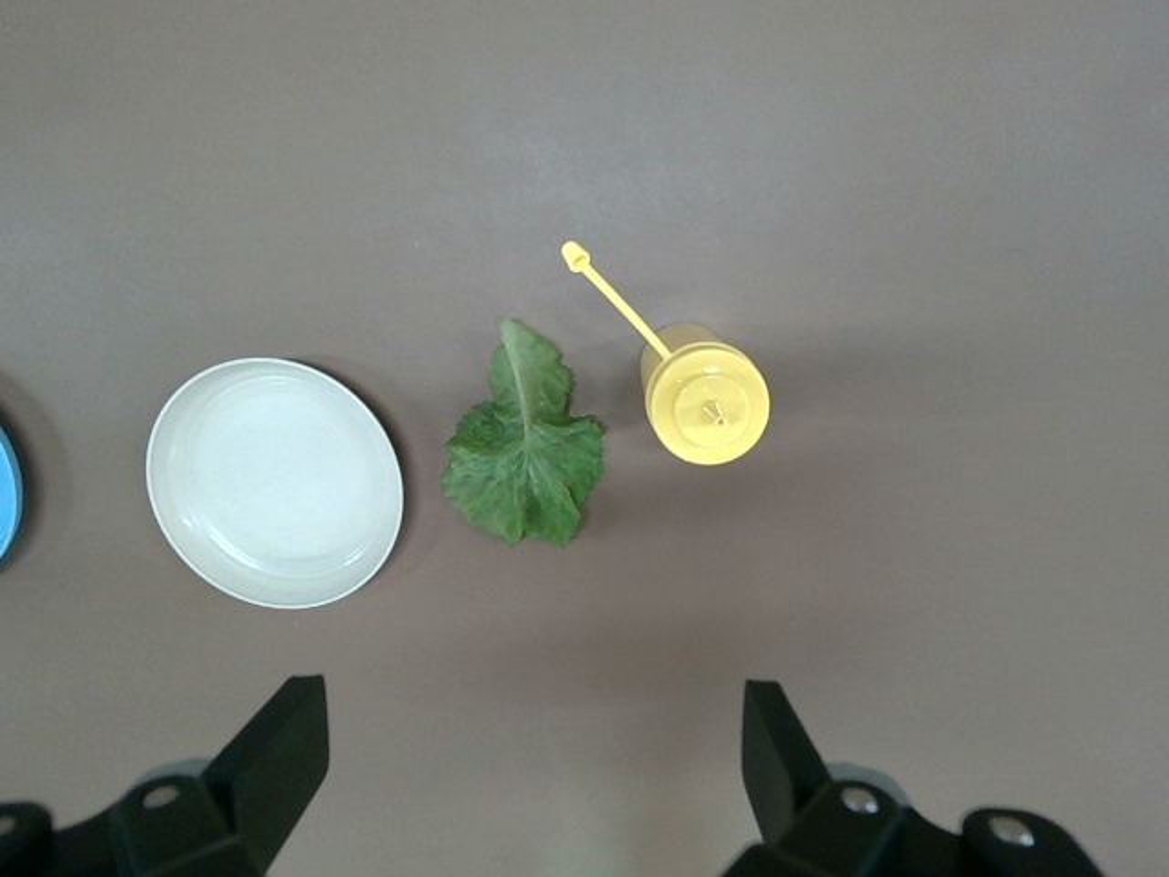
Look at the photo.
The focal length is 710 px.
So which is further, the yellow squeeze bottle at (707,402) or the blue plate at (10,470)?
the blue plate
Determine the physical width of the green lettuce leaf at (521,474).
about 0.111 meters
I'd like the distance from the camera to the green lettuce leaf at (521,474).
about 0.529 meters
